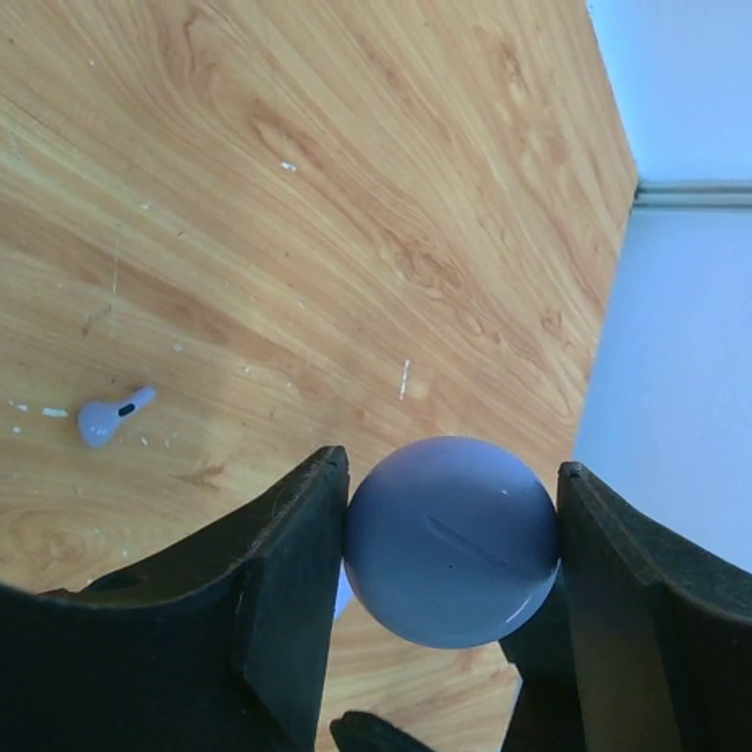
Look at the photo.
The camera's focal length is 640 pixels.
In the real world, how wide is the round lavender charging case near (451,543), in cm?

~4.6 cm

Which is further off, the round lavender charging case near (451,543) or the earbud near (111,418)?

the earbud

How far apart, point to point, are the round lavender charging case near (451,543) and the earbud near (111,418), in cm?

~15.8 cm

